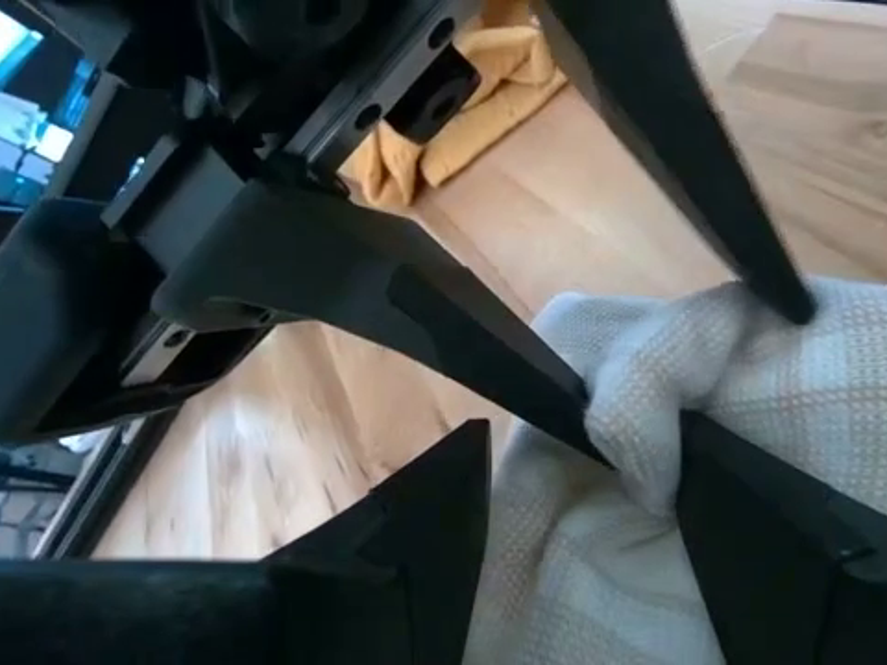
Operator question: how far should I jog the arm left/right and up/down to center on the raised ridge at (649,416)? 0.010 meters to the right, then 0.008 meters up.
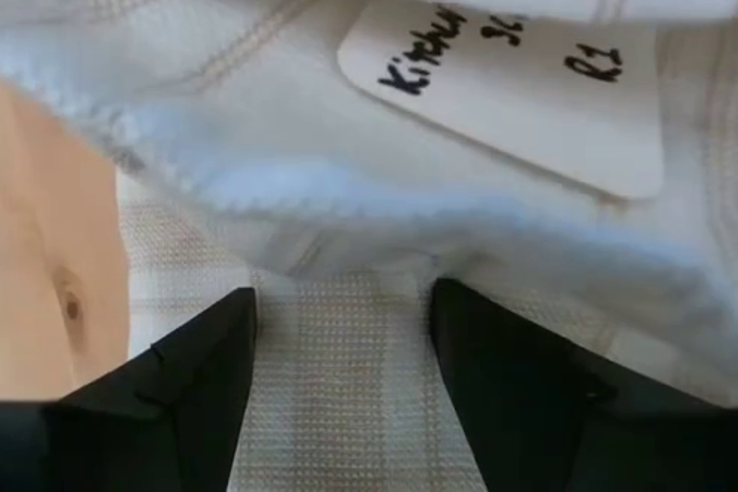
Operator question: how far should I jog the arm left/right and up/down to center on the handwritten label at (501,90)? 0.035 meters to the right, then 0.048 meters up.
